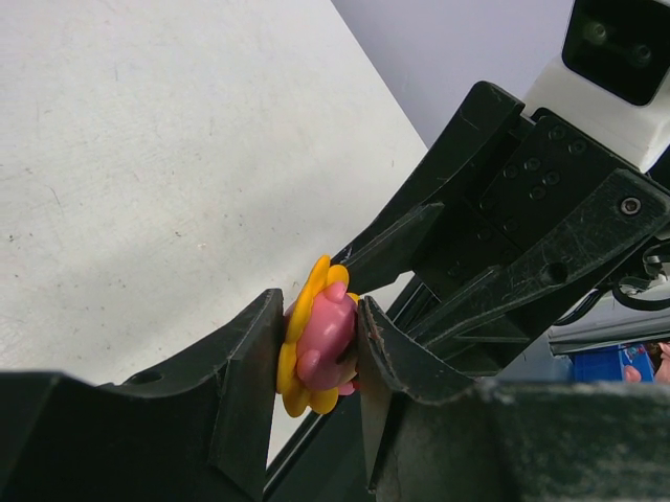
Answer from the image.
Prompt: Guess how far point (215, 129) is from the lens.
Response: 446 millimeters

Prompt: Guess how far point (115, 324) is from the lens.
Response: 321 millimeters

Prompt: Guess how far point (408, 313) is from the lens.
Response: 549 millimeters

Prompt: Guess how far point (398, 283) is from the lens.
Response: 555 millimeters

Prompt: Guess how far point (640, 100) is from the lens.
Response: 154 millimeters

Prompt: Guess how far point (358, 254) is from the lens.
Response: 170 millimeters

